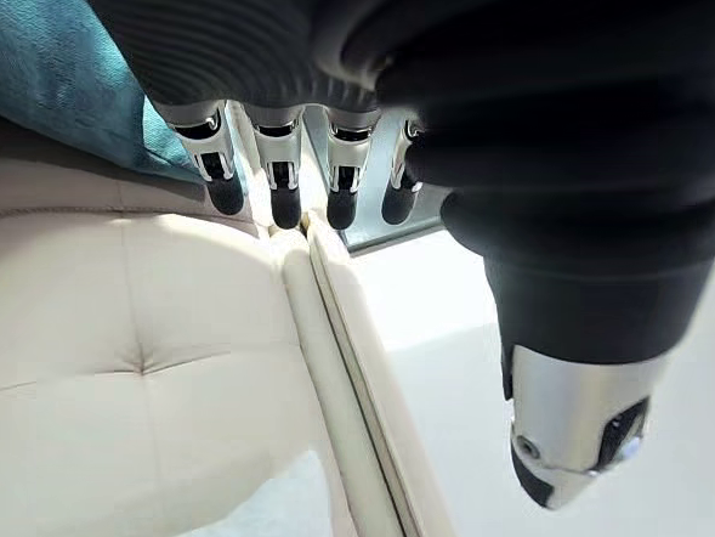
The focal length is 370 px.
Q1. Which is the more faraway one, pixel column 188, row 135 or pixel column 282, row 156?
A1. Pixel column 282, row 156 is farther.

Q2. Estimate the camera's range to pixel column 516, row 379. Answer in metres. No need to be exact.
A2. 0.07 m or so.

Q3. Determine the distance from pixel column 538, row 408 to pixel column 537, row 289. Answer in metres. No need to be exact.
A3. About 0.03 m apart.

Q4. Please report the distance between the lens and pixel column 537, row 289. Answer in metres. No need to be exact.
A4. Around 0.06 m.

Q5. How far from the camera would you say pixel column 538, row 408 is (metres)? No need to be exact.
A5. Close to 0.07 m.

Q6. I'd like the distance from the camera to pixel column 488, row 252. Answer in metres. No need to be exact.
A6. Looks like 0.06 m.

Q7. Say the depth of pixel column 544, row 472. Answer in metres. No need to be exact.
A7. It's about 0.08 m away.

